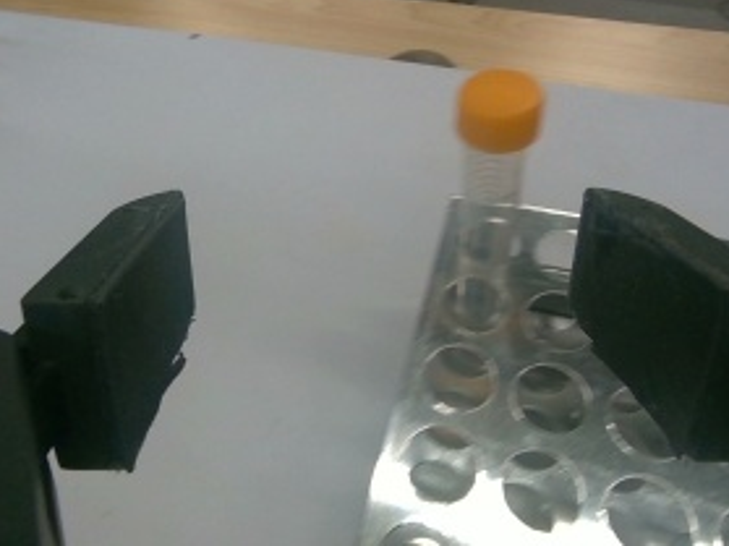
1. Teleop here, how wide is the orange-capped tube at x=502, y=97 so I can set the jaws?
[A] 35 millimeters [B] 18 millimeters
B
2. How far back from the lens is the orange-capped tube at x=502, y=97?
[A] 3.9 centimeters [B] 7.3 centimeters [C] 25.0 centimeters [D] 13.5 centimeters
D
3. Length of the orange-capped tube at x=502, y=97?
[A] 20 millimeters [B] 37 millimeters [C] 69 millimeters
B
